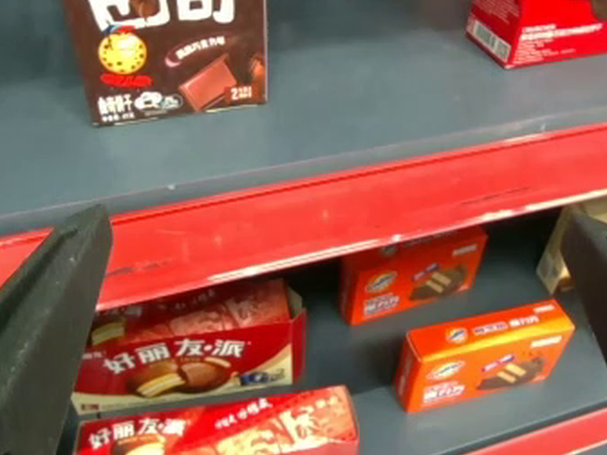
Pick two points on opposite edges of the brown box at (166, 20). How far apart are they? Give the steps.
Physical size: about 8.9 cm
Endpoints: (69, 22), (264, 19)
Apparent size = sqrt((264 - 69)^2 + (22 - 19)^2) = 195 px
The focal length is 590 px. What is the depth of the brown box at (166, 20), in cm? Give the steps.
Distance from the camera = focal length * physical size / apparent size = 590 * 8.9 / 195 = 26.9 cm
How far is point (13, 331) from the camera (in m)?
0.089
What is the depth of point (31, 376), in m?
0.086
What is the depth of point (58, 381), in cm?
9.7
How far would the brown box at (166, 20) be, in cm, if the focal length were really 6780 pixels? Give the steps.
Distance from the camera = focal length * physical size / apparent size = 6780 * 8.9 / 195 = 309.4 cm
